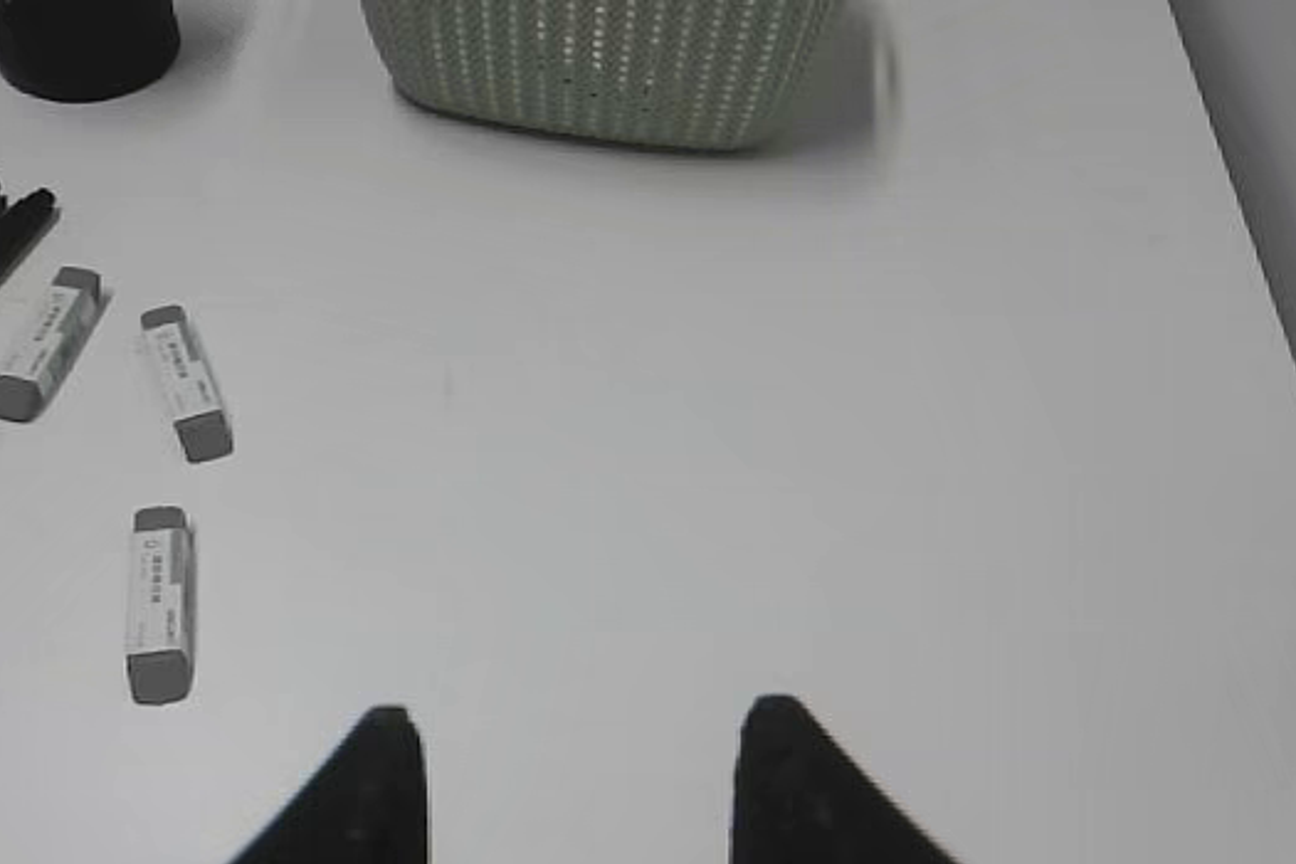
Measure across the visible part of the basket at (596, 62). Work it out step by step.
Real size ≈ 16.6 cm
Opposite edges: (391, 76), (815, 76)
Size in the image = 815 - 391 = 424 px
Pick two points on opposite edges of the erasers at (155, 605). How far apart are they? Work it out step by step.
Real size ≈ 1.9 cm
Opposite edges: (128, 605), (194, 607)
Size in the image = √((194 - 128)² + (607 - 605)²) = 66 px
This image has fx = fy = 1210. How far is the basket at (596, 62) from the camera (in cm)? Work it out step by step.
Depth = focal length · real size / size in the image = 1210 · 16.6 / 424 = 47.4 cm
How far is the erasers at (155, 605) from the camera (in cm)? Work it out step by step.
Depth = focal length · real size / size in the image = 1210 · 1.9 / 66 = 34.8 cm
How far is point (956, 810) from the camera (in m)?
0.34
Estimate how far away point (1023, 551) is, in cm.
39.4
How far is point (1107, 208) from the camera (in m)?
0.49
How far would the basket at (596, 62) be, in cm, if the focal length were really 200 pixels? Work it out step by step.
Depth = focal length · real size / size in the image = 200 · 16.6 / 424 = 7.8 cm
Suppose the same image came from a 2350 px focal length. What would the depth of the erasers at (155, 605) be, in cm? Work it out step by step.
Depth = focal length · real size / size in the image = 2350 · 1.9 / 66 = 67.7 cm
